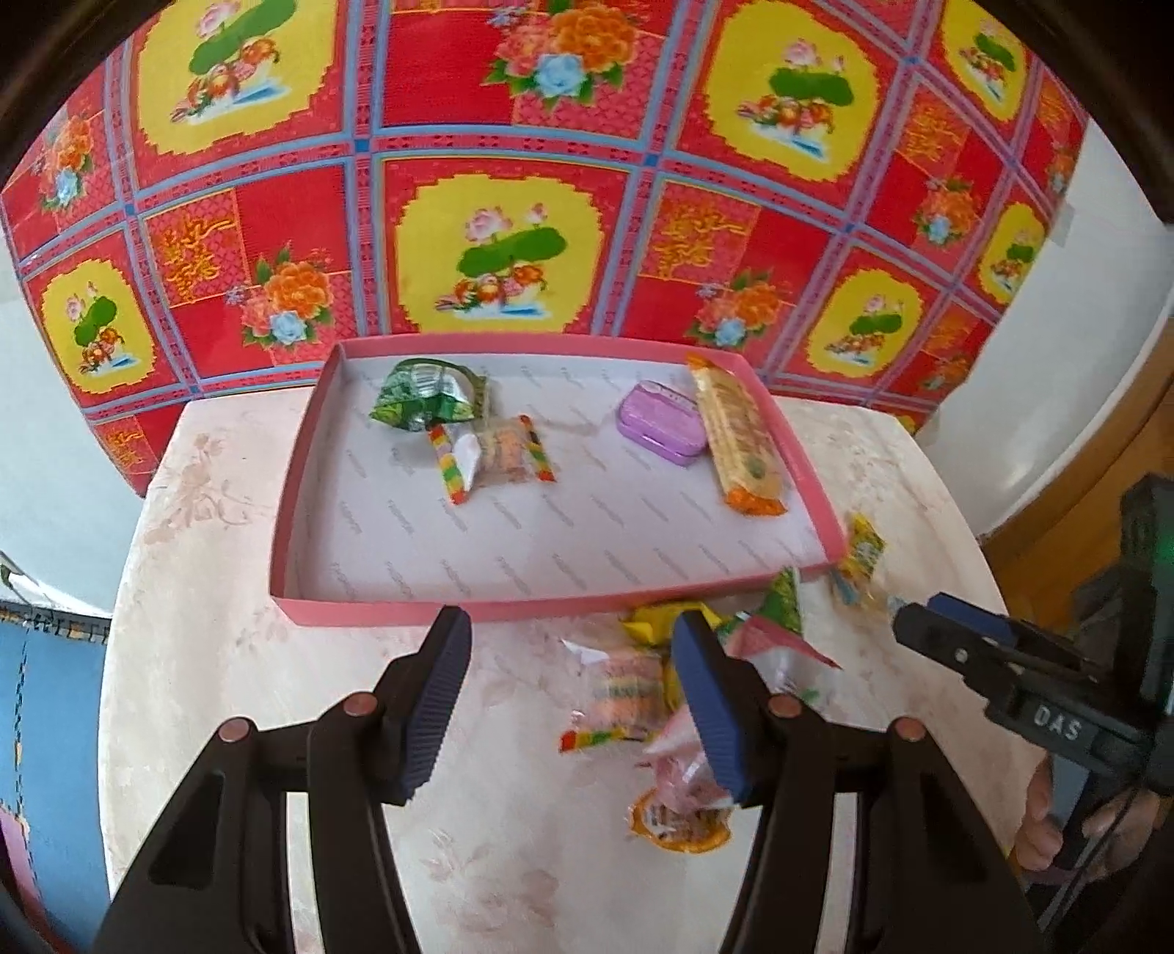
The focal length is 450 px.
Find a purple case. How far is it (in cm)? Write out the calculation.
Pixel: (661, 425)
Opposite edges: (624, 398), (707, 445)
Span in the image = sqrt((707 - 624)^2 + (445 - 398)^2) = 95 px
Actual span ≈ 5.8 cm
Distance = focal length * actual span / span in the image = 450 * 5.8 / 95 = 27.5 cm
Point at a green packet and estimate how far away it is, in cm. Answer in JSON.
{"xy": [425, 395], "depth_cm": 22.2}
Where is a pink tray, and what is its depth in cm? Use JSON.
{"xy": [290, 505], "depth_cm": 17.8}
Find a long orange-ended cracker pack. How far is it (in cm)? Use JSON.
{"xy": [737, 441], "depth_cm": 24.0}
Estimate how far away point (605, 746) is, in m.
0.167
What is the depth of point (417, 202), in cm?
18.5
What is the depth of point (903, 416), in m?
0.406
